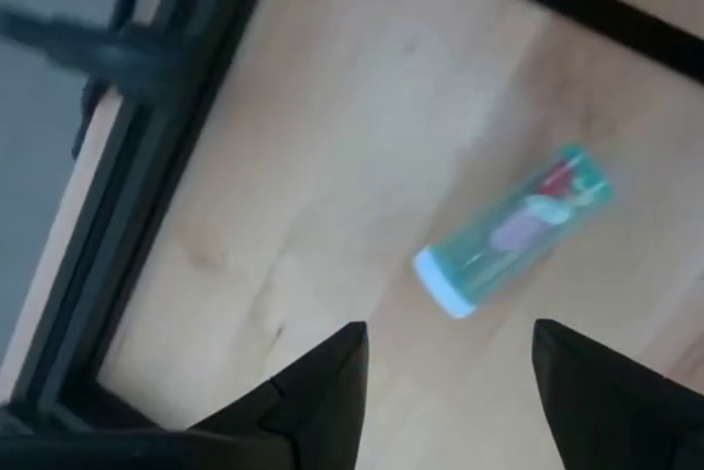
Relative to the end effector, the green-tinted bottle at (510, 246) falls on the right.
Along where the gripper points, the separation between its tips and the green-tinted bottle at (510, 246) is 5.8 centimetres.
